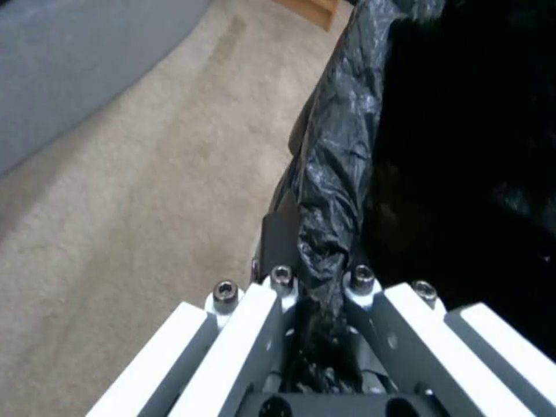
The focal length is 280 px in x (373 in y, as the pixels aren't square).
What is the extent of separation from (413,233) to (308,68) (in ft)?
2.550

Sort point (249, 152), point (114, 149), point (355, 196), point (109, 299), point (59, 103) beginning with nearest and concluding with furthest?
point (355, 196)
point (109, 299)
point (59, 103)
point (114, 149)
point (249, 152)

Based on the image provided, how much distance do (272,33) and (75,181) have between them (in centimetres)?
70.8

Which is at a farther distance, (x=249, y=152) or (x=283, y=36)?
(x=283, y=36)

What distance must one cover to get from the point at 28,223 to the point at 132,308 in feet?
0.621

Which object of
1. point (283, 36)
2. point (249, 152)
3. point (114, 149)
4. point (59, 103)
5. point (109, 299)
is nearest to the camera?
point (109, 299)

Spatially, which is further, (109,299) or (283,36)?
(283,36)

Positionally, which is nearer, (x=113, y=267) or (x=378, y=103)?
(x=378, y=103)

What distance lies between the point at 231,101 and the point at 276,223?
2.135 ft

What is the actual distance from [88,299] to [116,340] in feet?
0.205

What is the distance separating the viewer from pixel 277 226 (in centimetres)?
10.4

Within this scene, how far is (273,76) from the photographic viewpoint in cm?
82.8

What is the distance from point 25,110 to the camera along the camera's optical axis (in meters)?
0.425

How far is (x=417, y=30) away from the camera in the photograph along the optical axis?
0.157m

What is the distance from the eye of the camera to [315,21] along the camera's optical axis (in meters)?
1.087

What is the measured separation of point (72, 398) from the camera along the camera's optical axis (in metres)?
0.342

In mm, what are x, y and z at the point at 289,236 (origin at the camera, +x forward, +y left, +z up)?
(101, -4, -8)

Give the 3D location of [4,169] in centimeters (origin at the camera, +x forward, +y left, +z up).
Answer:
(43.4, 42.8, 4.4)

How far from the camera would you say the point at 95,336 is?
0.380 metres

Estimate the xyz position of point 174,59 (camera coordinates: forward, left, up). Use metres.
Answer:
(0.715, 0.266, 0.284)

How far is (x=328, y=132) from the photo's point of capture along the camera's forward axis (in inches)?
4.49

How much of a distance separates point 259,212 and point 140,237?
0.220m

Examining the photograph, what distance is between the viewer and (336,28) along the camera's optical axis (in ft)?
3.792
